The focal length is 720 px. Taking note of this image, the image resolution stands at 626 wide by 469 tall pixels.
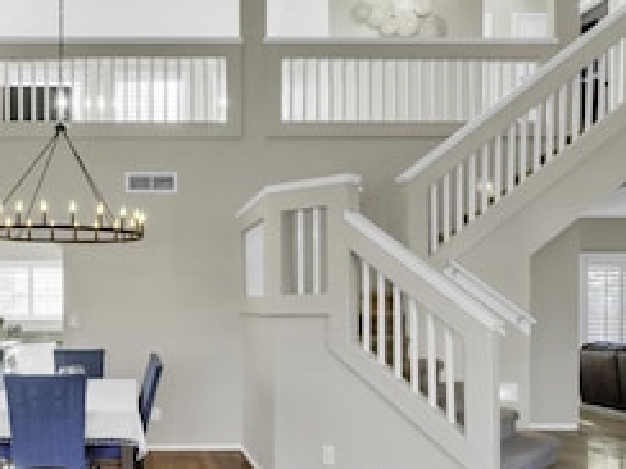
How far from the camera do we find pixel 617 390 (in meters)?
8.44

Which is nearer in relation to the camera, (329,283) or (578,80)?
(329,283)

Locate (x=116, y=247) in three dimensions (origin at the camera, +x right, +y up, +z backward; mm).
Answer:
(-1885, -119, -6693)

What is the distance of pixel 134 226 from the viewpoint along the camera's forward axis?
5.12 metres

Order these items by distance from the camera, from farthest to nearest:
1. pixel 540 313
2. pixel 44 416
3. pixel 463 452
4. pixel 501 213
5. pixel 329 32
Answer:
pixel 329 32
pixel 540 313
pixel 501 213
pixel 463 452
pixel 44 416

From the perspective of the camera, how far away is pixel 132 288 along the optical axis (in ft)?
22.0

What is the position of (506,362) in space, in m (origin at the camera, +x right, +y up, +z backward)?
(1.61, -1.17, -6.88)

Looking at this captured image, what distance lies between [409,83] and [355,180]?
2.86m

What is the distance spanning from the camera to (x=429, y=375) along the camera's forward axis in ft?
15.4

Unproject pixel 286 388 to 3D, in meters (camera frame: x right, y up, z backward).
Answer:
(-0.21, -1.09, -5.09)

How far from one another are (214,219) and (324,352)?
2.42m

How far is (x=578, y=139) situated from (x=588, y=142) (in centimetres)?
8

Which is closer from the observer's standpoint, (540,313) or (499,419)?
(499,419)

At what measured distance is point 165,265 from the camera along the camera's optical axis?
680 centimetres

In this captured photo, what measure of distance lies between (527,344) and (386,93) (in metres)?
2.68

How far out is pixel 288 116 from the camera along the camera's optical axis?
24.0ft

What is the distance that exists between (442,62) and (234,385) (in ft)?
12.0

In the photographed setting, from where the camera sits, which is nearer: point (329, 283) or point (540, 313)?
point (329, 283)

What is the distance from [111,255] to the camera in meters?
6.67

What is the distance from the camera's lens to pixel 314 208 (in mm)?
5175

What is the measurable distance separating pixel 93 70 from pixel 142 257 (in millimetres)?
1863

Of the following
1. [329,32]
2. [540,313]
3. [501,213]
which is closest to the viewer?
[501,213]

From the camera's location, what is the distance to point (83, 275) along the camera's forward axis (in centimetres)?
659
